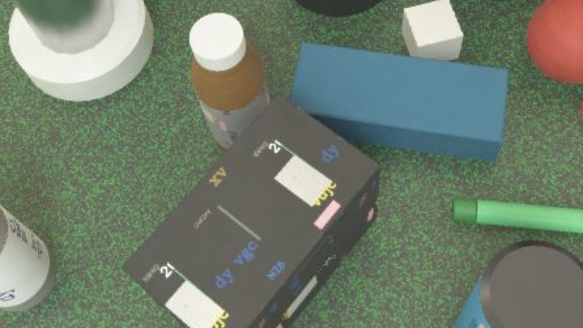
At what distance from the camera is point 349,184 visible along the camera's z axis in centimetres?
43.2

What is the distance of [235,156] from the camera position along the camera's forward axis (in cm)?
44.4

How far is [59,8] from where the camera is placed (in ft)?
1.63

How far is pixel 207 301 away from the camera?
16.29 inches

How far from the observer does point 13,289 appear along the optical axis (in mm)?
479

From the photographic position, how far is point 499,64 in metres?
0.56

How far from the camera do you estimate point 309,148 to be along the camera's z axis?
0.44 meters
